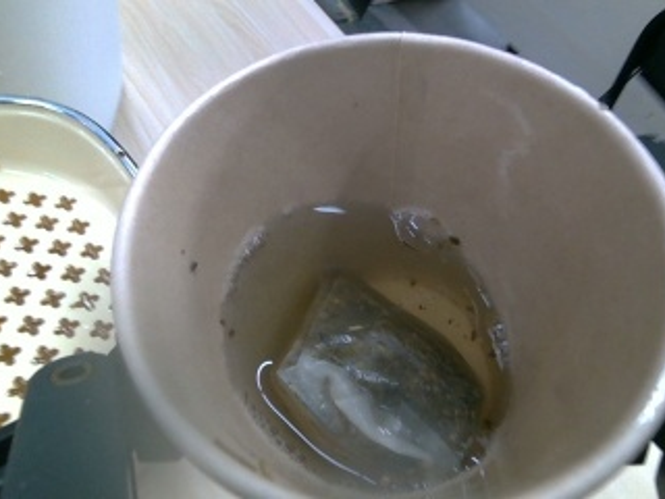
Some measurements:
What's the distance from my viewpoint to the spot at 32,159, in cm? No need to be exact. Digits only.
18
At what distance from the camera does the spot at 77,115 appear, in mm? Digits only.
171
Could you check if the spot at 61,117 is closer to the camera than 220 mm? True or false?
true
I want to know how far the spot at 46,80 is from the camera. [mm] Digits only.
233
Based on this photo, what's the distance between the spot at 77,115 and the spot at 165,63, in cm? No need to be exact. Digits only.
24
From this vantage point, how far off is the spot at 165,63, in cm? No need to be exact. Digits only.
38
